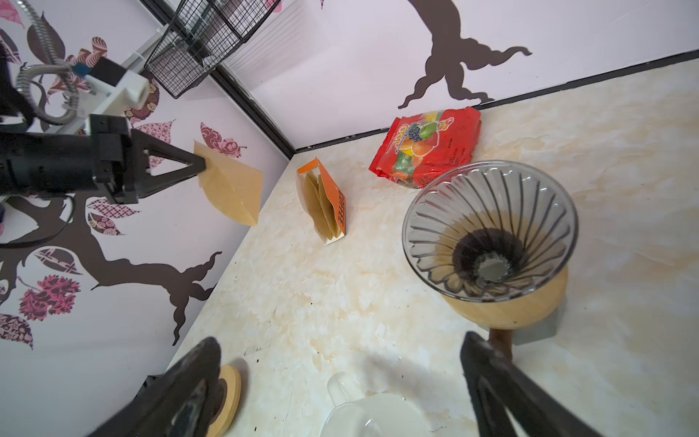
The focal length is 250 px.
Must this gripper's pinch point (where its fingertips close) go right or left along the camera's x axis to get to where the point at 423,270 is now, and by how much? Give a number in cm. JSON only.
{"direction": "right", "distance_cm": 6.5}

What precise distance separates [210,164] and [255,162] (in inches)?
20.83

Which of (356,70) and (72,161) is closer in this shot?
(72,161)

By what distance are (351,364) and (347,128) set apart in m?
0.566

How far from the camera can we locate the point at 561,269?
136mm

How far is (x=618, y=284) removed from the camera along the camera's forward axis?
0.235 metres

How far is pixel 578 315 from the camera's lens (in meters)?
0.239

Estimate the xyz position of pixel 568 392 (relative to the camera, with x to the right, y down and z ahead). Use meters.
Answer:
(0.203, 0.153, 0.216)

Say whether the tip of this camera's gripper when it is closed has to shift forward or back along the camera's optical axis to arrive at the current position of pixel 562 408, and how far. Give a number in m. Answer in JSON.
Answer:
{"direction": "back", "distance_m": 0.035}

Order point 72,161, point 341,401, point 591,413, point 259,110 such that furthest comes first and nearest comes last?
point 259,110
point 341,401
point 72,161
point 591,413

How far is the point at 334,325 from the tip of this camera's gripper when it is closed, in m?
0.324

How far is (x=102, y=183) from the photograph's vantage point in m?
0.236

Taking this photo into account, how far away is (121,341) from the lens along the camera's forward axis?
23.41 inches

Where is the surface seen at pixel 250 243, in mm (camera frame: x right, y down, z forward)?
(-254, 97, 701)

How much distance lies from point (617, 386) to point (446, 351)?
13.4 cm

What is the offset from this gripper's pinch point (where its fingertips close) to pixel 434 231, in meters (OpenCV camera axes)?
(0.087, -0.030, 0.125)

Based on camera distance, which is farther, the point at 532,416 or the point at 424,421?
the point at 424,421

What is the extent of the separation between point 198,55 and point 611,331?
0.898 meters

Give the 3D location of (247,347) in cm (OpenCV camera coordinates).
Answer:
(-17.9, 25.6, 47.8)

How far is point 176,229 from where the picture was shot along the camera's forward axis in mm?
675

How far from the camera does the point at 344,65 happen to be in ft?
1.889

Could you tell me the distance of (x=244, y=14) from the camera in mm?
534

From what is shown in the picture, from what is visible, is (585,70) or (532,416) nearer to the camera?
(532,416)

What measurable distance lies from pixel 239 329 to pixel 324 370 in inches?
9.81

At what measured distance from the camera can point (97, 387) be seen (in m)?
0.565

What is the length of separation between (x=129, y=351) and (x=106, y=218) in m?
0.312

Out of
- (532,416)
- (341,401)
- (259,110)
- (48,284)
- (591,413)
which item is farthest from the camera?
(259,110)
